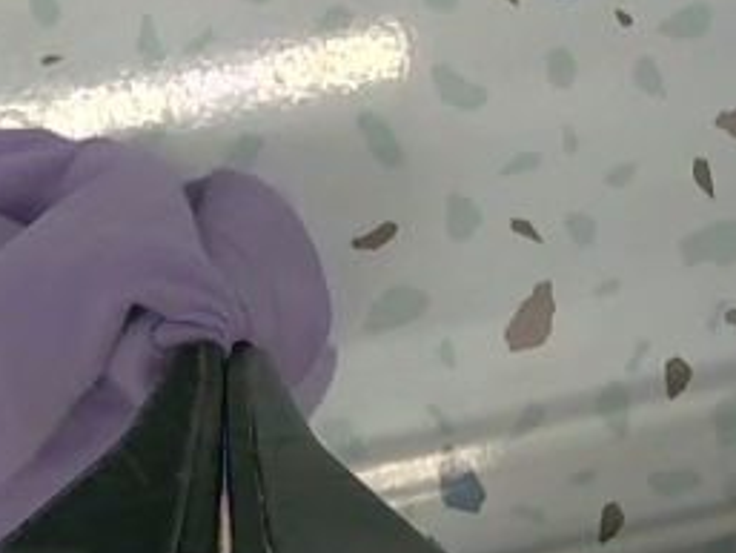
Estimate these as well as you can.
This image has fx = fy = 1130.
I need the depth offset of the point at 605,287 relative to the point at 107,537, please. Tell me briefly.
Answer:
My estimate is 0.265 meters.
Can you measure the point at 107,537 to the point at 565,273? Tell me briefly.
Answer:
0.274 meters
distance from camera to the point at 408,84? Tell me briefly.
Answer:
0.331 meters from the camera.
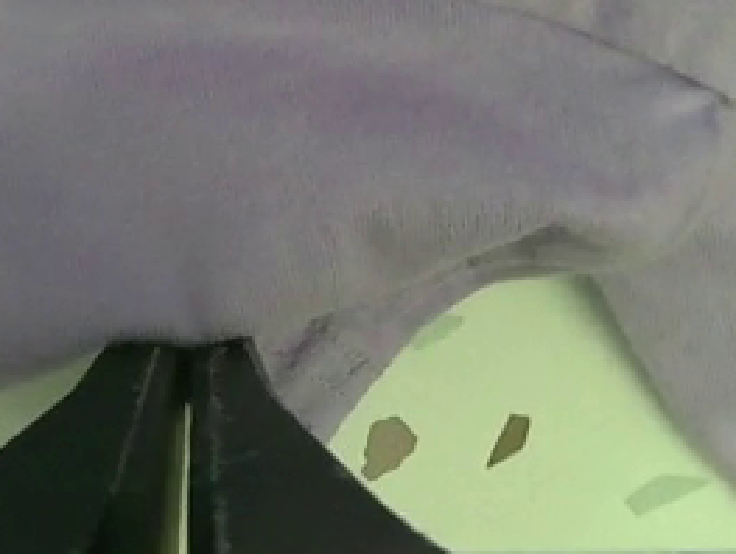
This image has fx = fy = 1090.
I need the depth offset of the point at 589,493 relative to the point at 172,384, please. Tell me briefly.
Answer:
My estimate is 0.074 meters.
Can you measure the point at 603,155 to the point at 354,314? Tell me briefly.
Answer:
0.039 meters
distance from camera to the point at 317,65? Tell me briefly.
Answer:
0.130 meters from the camera.
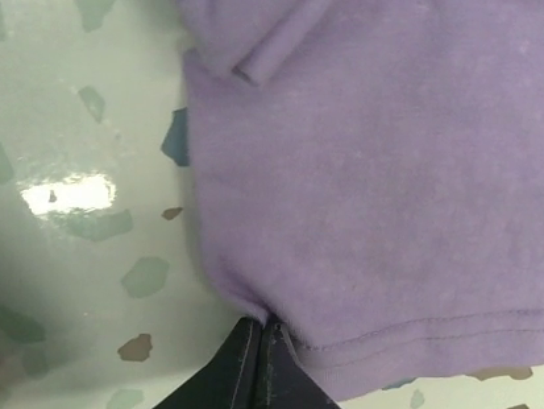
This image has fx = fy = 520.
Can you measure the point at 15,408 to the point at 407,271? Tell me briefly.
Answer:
0.122 meters
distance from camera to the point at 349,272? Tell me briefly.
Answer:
0.145 meters from the camera.
